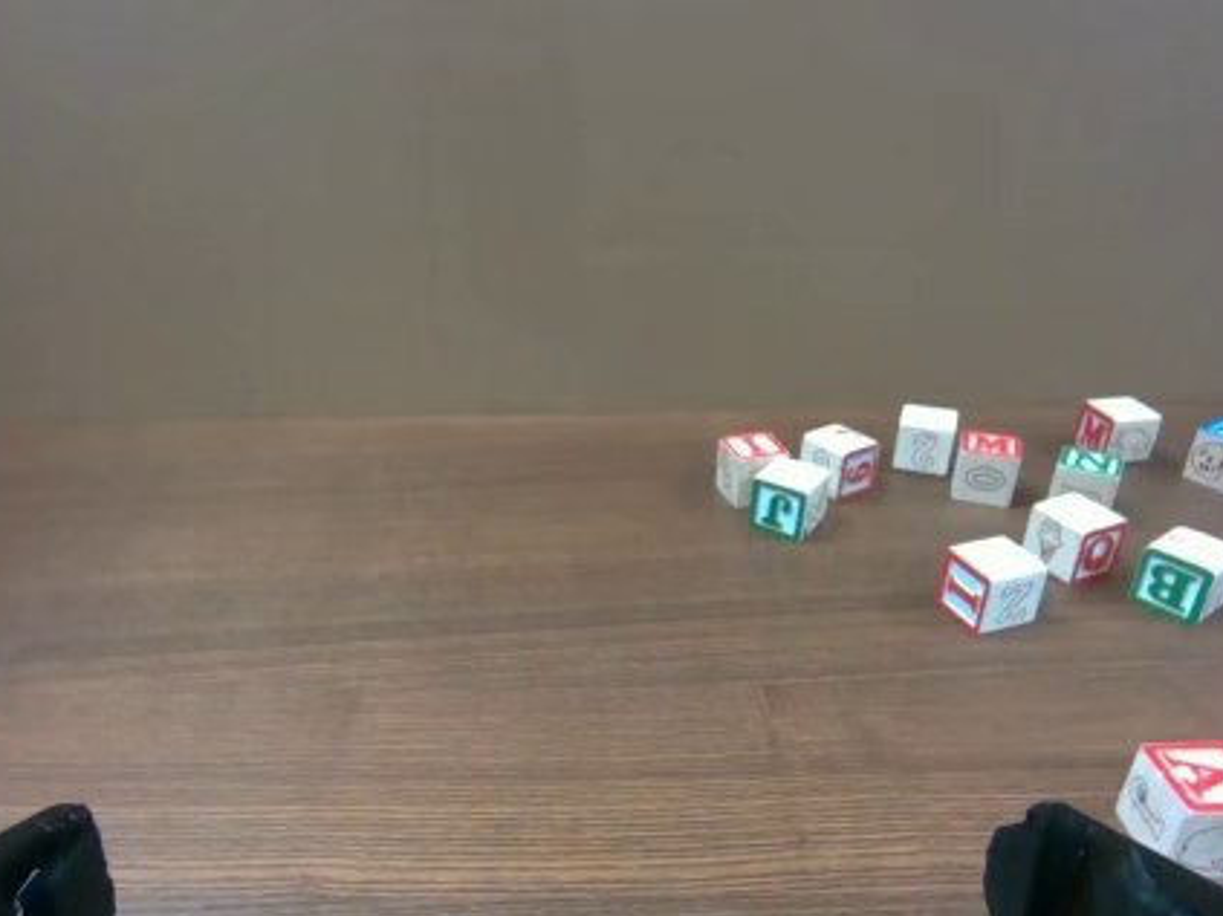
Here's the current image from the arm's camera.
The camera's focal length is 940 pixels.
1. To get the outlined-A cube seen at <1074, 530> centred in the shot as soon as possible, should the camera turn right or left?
right
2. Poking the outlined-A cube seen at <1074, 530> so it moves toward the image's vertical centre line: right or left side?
right
